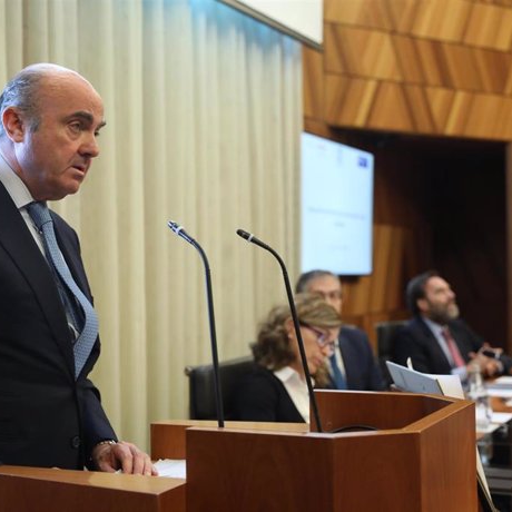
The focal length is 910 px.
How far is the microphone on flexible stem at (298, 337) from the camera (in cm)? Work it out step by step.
Edges: (240, 229), (322, 431)
Physical size ≈ 37.9 cm
Apparent size = √((322 - 240)² + (431 - 229)²) = 218 px
Depth = focal length × physical size / apparent size = 910 × 37.9 / 218 = 158.2 cm
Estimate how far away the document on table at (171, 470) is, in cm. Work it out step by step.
Edges: (154, 467), (186, 469)
Physical size ≈ 6.3 cm
Apparent size = √((186 - 154)² + (469 - 467)²) = 32 px
Depth = focal length × physical size / apparent size = 910 × 6.3 / 32 = 179.2 cm
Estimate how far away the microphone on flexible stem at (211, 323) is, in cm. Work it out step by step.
Edges: (172, 221), (223, 426)
Physical size ≈ 36.3 cm
Apparent size = √((223 - 172)² + (426 - 221)²) = 211 px
Depth = focal length × physical size / apparent size = 910 × 36.3 / 211 = 156.6 cm
